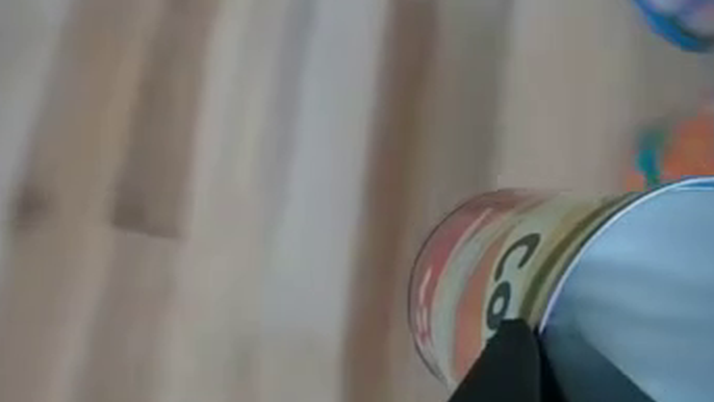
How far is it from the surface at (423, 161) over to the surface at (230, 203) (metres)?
0.11
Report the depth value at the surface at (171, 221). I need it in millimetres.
364
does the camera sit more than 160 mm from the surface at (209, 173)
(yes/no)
Yes.
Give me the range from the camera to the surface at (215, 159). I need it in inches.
15
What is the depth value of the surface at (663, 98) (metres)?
0.28
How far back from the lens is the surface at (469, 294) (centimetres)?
13
